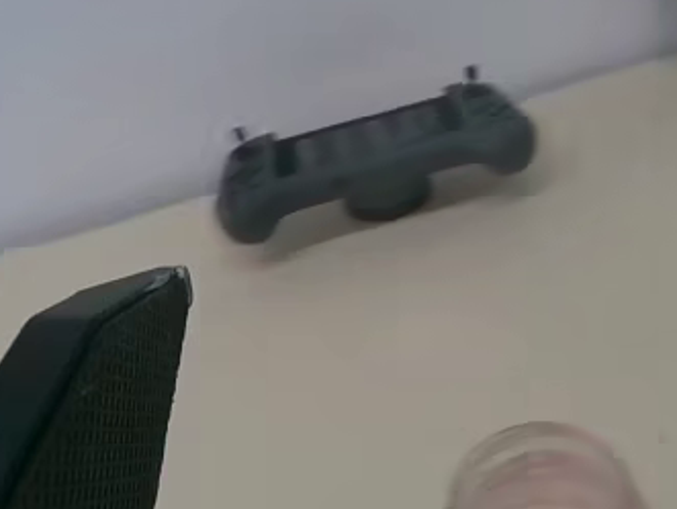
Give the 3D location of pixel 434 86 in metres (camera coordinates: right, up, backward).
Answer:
(0.077, 0.136, -0.646)

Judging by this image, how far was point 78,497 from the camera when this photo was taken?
0.234 ft

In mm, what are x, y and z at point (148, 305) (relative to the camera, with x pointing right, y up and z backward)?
(-21, -6, -91)

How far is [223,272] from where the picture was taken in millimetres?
565

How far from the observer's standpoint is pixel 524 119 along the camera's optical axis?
52.3 cm

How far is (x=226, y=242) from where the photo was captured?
1.960 feet

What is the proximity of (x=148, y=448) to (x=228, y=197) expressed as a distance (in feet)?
1.473

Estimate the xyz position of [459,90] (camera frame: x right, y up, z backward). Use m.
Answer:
(0.085, 0.116, -0.561)

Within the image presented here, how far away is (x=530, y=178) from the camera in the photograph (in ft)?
1.832

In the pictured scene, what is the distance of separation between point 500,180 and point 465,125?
61mm

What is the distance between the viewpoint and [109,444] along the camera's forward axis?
78mm

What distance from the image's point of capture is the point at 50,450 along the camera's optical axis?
2.64 inches

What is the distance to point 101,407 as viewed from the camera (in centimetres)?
7.7

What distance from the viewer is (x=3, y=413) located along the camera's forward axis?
6.8 centimetres
